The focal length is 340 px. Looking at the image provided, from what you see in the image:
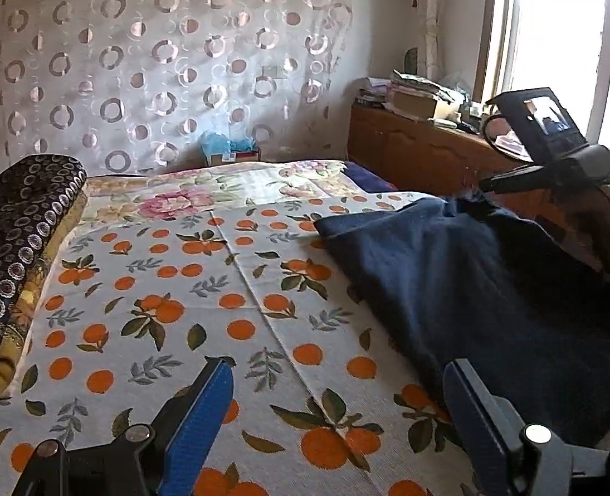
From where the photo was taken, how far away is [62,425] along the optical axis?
14.6 cm

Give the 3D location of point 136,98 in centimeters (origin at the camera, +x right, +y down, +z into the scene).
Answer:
(-93.0, -82.5, 159.7)

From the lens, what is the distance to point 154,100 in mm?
1651

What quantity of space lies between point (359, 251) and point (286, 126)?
1893mm

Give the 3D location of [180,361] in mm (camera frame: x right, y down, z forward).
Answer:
(-82, 72, 205)

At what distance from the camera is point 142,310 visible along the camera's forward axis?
0.245 metres

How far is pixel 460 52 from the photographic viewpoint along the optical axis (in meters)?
1.721

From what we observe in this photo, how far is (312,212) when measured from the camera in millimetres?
424

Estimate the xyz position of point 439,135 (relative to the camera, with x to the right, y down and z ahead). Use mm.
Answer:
(661, -578, 1576)

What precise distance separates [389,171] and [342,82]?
0.684 meters

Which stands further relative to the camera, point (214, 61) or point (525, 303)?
point (214, 61)

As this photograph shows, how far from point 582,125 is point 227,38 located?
6.360ft

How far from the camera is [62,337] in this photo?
0.682 ft

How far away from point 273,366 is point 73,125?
6.413 ft

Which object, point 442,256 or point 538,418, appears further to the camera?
point 442,256

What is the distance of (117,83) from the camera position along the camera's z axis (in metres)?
1.508

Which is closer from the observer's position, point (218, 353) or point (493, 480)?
point (493, 480)

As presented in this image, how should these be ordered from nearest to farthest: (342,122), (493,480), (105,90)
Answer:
1. (493,480)
2. (105,90)
3. (342,122)

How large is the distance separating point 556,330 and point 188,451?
0.265 meters

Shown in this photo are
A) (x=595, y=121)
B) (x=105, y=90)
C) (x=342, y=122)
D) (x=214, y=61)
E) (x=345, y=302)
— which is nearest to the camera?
(x=345, y=302)

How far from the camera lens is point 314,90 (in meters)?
2.000

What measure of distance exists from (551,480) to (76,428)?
219 mm

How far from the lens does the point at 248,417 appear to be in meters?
0.174
